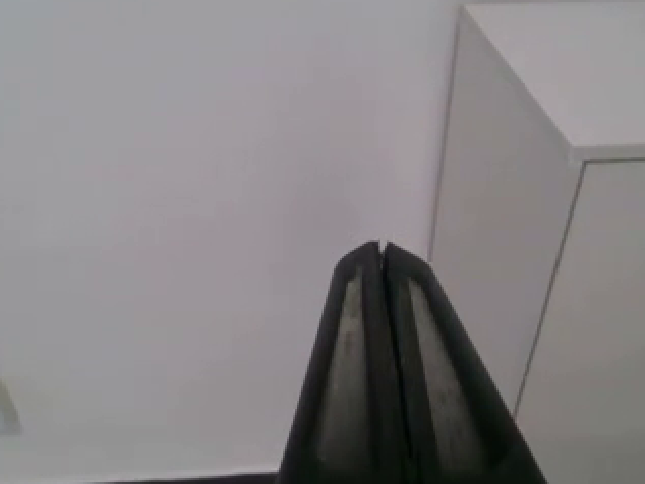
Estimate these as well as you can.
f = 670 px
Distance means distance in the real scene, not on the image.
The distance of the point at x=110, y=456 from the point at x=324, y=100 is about 0.614 metres.
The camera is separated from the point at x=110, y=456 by 0.943 metres.
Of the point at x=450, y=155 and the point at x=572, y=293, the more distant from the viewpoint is the point at x=450, y=155.
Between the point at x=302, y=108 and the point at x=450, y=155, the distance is 0.152 metres.
